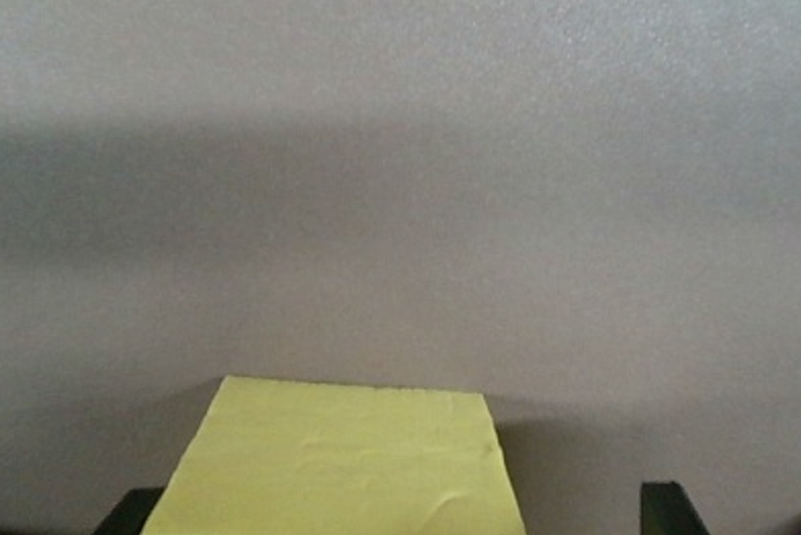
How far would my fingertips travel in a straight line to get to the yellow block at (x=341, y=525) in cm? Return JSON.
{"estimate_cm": 4.1}
